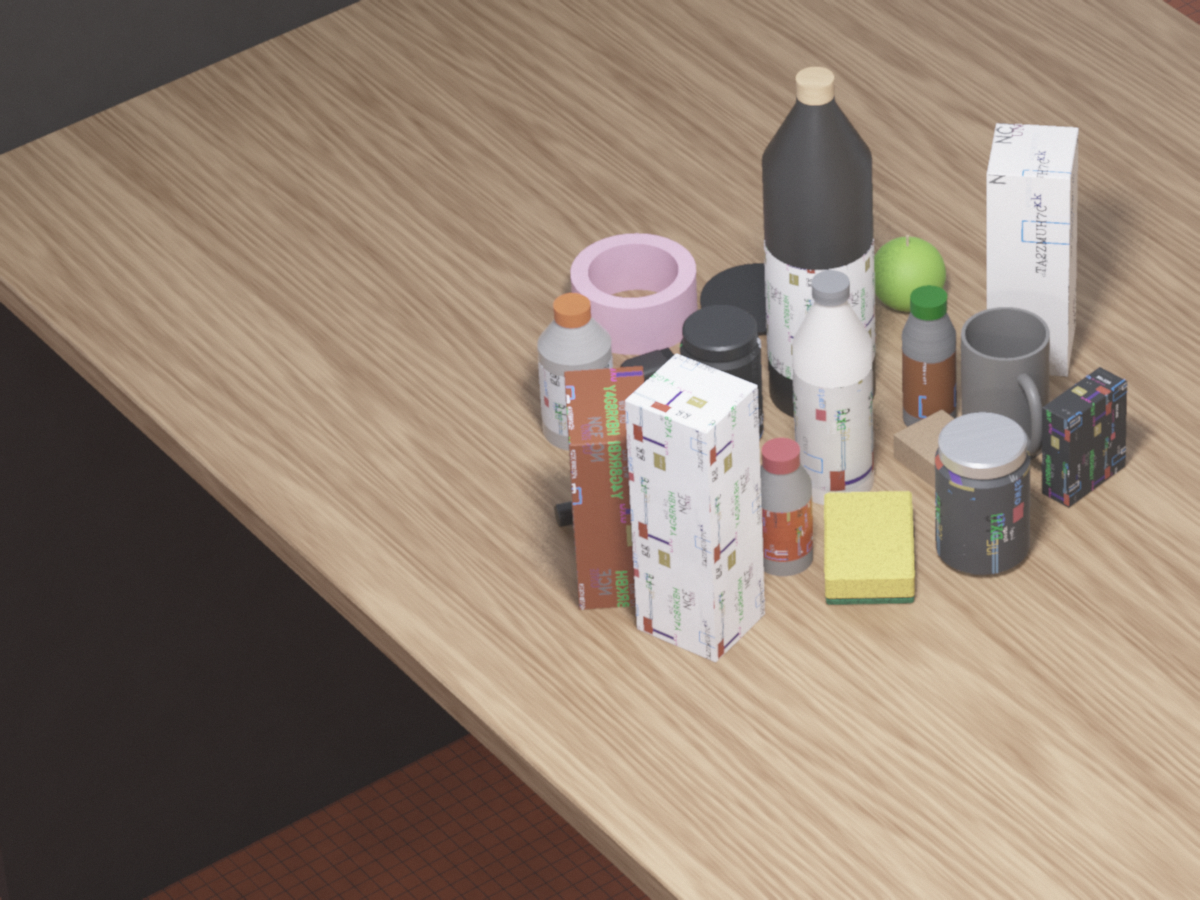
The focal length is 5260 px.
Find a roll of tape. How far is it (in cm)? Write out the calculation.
Location: (637, 272)
Endpoints: (582, 294), (696, 294)
Span in pixels = 696 - 582 = 114 px
True span ≈ 9.5 cm
Depth = focal length · true span / span in pixels = 5260 · 9.5 / 114 = 438.3 cm
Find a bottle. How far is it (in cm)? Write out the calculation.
Location: (814, 221)
Endpoints: (764, 243), (873, 241)
Span in pixels = √((873 - 764)² + (243 - 241)²) = 109 px
True span ≈ 8.7 cm
Depth = focal length · true span / span in pixels = 5260 · 8.7 / 109 = 419.8 cm
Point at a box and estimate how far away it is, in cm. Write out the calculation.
Location: (696, 506)
Endpoints: (631, 510), (760, 505)
Span in pixels = √((760 - 631)² + (510 - 505)²) = 129 px
True span ≈ 10.0 cm
Depth = focal length · true span / span in pixels = 5260 · 10.0 / 129 = 407.8 cm
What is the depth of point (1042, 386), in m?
4.207
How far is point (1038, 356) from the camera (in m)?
4.182
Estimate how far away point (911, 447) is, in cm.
422.2
